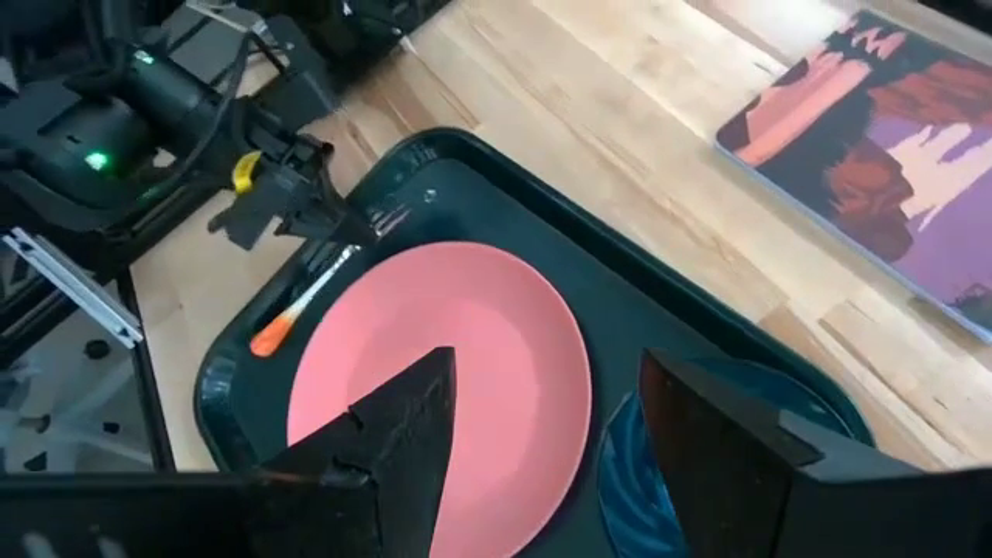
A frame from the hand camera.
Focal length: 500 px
Prompt: Is the cup at x=630, y=464 to the gripper's left or to its right?
[A] right
[B] left
Response: A

Prompt: Would the gripper still be short of the cup at x=630, y=464 after advancing 9 in in the direction it points?
[A] Yes
[B] No
Response: B

Prompt: find the forward offset of the orange handle at x=279, y=326 from the fingertips along the approach axis
[A] 7 in
[B] 4 in
[C] 3 in
[D] 12 in
Response: D

Prompt: sideways move needed to align with the orange handle at x=279, y=326?
[A] right: 9 in
[B] left: 9 in
Response: B

